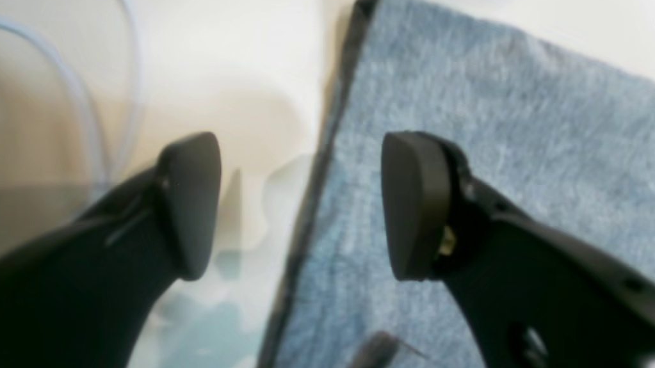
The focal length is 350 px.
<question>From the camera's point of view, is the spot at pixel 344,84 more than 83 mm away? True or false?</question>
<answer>true</answer>
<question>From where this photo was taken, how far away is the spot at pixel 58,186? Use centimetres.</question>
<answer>13.6 cm</answer>
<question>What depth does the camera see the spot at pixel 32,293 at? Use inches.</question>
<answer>2.0 in</answer>
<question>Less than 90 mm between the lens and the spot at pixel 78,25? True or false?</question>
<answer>false</answer>
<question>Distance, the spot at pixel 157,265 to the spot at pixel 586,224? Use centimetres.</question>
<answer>18.5 cm</answer>
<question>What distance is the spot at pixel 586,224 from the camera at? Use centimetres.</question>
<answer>17.0 cm</answer>
